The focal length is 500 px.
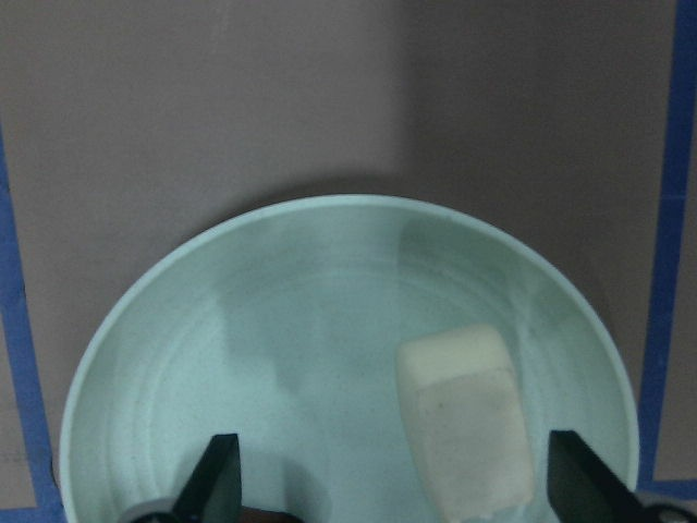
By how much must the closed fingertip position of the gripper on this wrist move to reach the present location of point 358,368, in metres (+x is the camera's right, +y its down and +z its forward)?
(-0.010, -0.017, 0.031)

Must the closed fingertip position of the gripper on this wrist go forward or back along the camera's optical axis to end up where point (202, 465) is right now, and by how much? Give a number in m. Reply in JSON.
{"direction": "back", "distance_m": 0.035}

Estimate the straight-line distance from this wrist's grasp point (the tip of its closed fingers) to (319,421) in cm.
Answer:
4.2

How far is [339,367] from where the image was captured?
19.1 centimetres

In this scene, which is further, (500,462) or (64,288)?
(64,288)

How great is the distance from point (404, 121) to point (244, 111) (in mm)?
56

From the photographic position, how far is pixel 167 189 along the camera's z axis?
17.8 cm

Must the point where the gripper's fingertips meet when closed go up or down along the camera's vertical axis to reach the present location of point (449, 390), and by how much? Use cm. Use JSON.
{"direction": "up", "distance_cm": 2.0}

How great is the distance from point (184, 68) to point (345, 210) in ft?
0.245

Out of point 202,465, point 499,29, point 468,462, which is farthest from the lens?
point 499,29

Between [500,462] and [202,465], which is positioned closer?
[202,465]

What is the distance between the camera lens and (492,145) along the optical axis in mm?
179

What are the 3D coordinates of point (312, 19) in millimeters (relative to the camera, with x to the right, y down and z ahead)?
(-14, -81, 169)

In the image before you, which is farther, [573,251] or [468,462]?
[573,251]

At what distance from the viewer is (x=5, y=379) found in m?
0.190

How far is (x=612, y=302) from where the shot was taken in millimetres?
193

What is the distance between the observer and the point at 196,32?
0.555 feet

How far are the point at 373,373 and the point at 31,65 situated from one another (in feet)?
0.528

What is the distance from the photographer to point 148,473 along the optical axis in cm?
19.2

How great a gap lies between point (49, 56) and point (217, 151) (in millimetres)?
63

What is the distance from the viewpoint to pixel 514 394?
0.149 meters

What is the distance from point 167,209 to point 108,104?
40mm

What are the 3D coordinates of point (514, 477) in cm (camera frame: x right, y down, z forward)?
(4.9, 6.6, 15.3)

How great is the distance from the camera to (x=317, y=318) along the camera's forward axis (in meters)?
0.186

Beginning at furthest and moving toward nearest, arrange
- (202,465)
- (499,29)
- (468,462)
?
(499,29)
(468,462)
(202,465)

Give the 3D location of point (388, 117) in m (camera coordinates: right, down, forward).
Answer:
(0.012, -0.050, 0.176)

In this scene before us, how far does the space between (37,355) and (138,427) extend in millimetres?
47
